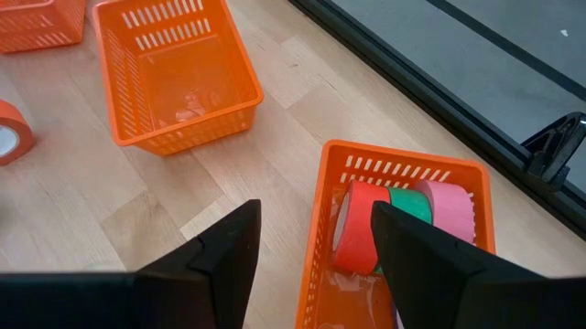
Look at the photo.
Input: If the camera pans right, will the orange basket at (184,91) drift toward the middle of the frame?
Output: no
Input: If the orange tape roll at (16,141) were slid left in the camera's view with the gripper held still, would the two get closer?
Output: no
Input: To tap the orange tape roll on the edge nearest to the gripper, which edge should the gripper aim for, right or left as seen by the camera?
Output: right
